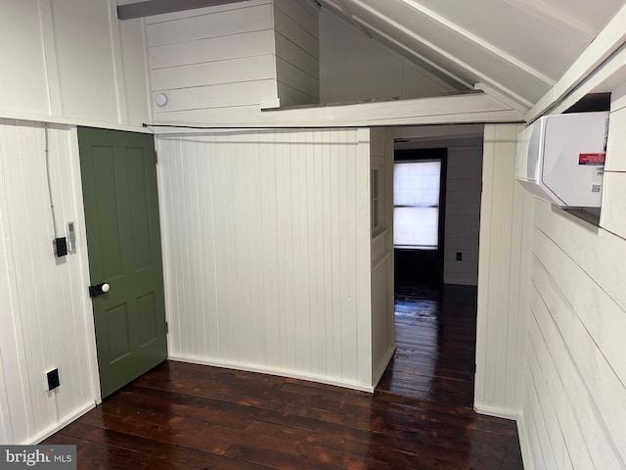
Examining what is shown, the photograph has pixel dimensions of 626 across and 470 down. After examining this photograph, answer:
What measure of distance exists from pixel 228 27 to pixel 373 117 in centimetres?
133

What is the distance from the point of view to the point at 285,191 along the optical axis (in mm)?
3291

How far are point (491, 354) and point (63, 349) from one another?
2.93 meters

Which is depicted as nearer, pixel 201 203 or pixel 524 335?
pixel 524 335

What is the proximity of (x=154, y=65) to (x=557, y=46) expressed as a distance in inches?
122

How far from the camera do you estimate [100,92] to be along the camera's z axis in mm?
3049

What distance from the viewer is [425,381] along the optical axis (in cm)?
344

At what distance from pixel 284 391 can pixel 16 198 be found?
7.38ft

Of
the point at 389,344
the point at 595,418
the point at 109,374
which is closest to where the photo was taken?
the point at 595,418

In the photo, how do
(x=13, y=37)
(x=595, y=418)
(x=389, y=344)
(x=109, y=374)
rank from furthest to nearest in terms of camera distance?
(x=389, y=344) > (x=109, y=374) > (x=13, y=37) > (x=595, y=418)

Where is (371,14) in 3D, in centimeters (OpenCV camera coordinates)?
(33, -127, 243)

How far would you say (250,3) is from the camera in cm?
313

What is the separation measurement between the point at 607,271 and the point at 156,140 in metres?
3.35

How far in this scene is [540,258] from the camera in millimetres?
2344

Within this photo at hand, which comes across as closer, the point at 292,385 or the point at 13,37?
the point at 13,37

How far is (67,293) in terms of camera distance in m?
2.88

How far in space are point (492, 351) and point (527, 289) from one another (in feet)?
1.64

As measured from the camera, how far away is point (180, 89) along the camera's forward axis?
342 centimetres

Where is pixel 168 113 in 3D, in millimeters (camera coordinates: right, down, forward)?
(-1190, -1005, 3494)

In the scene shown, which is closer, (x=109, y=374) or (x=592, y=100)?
(x=592, y=100)

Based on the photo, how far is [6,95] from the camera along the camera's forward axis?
243cm

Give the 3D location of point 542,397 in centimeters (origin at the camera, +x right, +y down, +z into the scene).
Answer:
(114, 80, 210)

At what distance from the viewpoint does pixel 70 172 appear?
2855 mm
